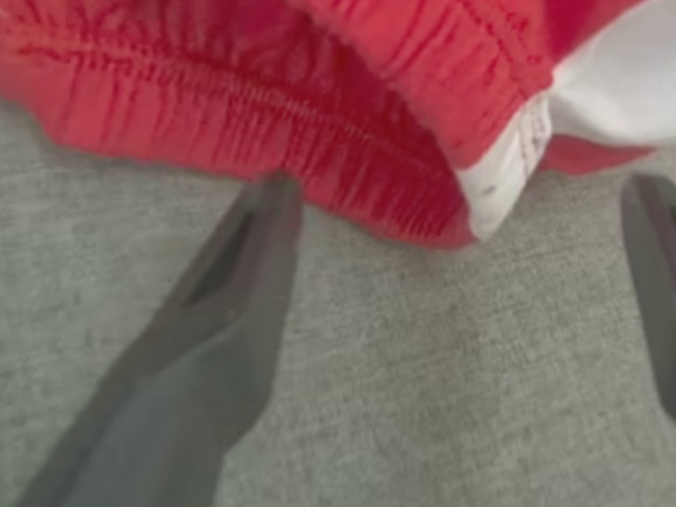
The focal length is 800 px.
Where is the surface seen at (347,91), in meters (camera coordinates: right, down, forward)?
(0.002, -0.028, 0.134)

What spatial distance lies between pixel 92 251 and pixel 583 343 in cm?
9.1

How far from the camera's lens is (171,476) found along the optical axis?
74 millimetres

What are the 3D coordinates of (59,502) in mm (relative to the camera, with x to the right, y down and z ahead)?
(-22, 20, 69)

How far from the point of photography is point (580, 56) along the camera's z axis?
0.122 meters

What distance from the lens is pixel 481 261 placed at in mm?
154

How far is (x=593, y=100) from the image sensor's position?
0.413 feet

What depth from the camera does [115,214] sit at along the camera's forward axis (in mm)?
138

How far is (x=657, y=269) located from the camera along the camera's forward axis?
0.089 metres

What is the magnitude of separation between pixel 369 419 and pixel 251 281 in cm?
5.3

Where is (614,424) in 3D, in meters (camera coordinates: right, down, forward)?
(0.052, 0.032, 0.148)

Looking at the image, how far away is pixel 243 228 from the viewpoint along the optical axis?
9.9 cm

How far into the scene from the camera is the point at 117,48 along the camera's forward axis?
13.2cm

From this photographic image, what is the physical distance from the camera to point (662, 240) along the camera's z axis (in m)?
0.090

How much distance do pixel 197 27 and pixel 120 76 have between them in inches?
0.59

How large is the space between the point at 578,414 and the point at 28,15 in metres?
0.117
